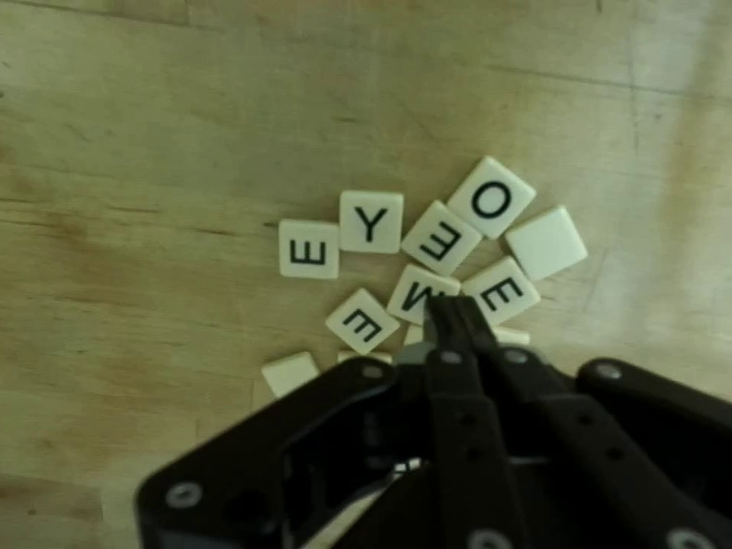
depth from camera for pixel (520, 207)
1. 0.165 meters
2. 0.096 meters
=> 1
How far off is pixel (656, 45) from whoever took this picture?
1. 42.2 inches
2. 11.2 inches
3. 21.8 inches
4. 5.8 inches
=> 4
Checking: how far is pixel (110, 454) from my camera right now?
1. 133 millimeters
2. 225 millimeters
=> 2
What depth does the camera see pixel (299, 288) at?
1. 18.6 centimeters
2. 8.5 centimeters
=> 1
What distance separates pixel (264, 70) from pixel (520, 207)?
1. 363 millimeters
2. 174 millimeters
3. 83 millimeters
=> 3
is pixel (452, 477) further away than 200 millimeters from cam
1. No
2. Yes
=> 1
